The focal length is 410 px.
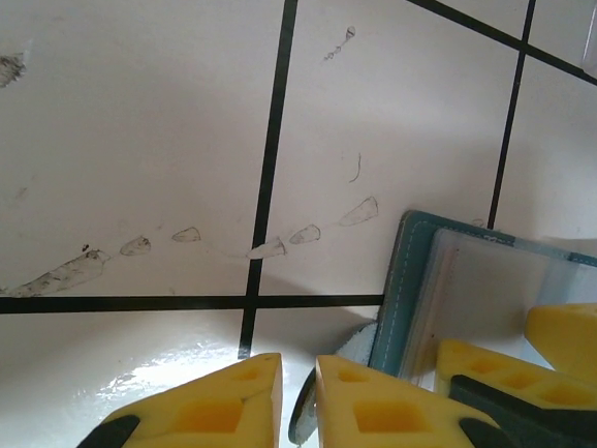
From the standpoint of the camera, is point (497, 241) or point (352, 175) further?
point (497, 241)

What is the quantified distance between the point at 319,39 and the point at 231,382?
0.094 m

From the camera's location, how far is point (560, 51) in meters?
0.169

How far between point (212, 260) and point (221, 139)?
3.3 cm

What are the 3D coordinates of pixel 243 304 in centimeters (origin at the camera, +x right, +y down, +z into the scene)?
(-1.6, 2.3, 11.9)

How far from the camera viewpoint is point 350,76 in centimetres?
12.4

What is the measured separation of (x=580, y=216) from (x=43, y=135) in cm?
22.0

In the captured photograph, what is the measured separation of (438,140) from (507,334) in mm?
89

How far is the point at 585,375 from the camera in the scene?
14.9 cm

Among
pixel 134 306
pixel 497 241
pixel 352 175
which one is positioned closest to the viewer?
pixel 134 306

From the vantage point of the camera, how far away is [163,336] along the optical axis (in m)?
0.109

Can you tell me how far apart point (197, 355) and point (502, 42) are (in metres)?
0.153

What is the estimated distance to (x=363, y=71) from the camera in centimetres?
12.6

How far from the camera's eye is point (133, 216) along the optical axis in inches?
3.97

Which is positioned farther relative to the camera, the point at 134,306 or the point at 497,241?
the point at 497,241

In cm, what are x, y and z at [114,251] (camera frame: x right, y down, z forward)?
(-4.6, 0.7, 10.0)

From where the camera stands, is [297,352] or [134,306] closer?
[134,306]

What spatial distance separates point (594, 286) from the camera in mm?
201

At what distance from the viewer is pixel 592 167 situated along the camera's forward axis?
0.635ft

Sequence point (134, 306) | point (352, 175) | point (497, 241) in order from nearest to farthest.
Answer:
point (134, 306), point (352, 175), point (497, 241)

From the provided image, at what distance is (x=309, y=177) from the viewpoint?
0.123 metres

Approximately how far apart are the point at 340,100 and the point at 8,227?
9.2 centimetres

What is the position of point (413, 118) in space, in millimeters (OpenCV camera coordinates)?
(39, -36, 138)
